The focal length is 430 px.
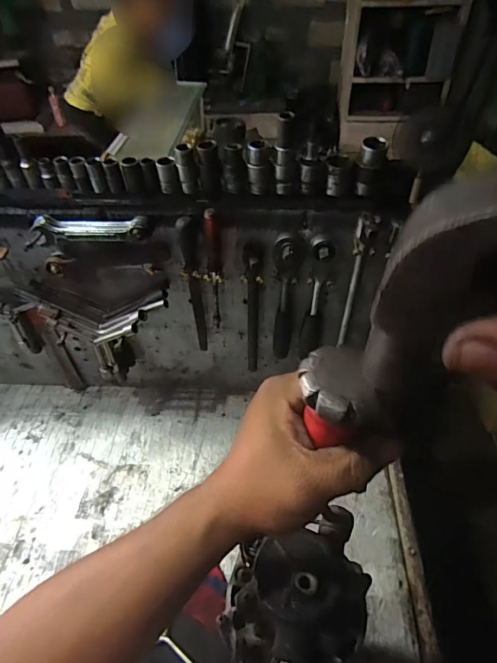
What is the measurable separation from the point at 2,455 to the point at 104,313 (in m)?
0.334

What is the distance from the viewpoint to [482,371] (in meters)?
0.148

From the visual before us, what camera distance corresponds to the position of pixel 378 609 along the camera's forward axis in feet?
1.909

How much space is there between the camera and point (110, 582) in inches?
10.81

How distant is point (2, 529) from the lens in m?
0.675

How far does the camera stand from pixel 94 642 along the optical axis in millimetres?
268

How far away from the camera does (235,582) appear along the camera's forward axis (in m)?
0.392

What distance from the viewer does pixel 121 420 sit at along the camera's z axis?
2.669ft

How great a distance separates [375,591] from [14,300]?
2.298ft

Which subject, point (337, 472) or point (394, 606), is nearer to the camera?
point (337, 472)

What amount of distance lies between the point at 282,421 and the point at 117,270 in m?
0.468

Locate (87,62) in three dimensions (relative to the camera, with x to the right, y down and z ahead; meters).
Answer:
(-0.548, -0.916, 1.463)

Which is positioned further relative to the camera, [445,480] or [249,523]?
[445,480]

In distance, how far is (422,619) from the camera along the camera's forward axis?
576 millimetres

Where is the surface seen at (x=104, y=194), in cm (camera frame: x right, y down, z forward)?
(-18.9, -18.0, 56.4)

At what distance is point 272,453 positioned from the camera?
26.0 centimetres

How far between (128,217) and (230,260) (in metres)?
0.152

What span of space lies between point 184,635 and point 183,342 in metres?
0.429

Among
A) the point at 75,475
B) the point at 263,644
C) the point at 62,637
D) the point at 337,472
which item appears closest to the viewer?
the point at 337,472

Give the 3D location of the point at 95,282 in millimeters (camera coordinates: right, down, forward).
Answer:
(-250, -79, 699)

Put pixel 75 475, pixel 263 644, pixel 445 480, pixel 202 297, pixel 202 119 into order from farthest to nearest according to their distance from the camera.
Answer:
1. pixel 445 480
2. pixel 202 119
3. pixel 75 475
4. pixel 202 297
5. pixel 263 644

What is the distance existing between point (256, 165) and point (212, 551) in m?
0.421
